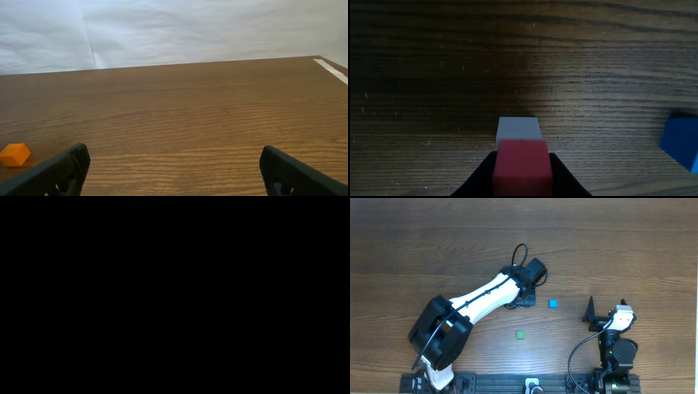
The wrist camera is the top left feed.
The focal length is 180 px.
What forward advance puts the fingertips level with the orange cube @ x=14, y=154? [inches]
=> That'd be 5.3 inches.
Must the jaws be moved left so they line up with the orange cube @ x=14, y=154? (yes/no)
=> Yes.
